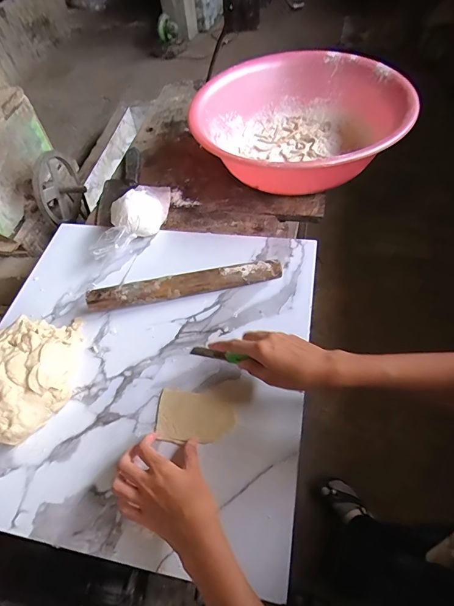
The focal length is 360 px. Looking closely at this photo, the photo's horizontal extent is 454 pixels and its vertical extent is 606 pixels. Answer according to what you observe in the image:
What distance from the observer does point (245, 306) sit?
22.07 inches

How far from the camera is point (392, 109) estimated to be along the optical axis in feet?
2.337

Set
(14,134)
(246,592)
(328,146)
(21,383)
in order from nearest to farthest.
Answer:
(246,592)
(21,383)
(328,146)
(14,134)

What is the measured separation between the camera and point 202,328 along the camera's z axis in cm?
54.9

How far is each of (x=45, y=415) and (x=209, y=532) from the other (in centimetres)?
26.4

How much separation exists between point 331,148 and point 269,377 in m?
0.568

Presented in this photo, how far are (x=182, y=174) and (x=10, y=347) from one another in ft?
1.636

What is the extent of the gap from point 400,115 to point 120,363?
2.246 feet

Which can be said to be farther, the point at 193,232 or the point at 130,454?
the point at 193,232

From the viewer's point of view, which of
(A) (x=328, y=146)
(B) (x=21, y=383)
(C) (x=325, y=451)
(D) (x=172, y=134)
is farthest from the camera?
(C) (x=325, y=451)

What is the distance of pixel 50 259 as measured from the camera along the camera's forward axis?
2.169 feet

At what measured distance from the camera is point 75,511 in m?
0.427

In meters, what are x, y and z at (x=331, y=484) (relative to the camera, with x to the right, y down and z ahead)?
(0.319, 0.555, 1.111)

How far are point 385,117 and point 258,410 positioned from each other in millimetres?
645

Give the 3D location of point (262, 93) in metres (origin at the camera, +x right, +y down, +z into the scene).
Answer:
(0.081, -0.474, 0.820)

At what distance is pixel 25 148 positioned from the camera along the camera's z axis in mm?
1012

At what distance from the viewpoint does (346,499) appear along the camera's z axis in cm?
107.2

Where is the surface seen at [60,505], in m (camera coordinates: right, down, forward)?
(-0.199, 0.242, 0.433)

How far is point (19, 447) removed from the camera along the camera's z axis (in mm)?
475

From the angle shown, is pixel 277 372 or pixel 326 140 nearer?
pixel 277 372

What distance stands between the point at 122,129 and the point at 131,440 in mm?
2202

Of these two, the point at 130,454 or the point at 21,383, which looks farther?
the point at 21,383

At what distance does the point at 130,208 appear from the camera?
0.623 m
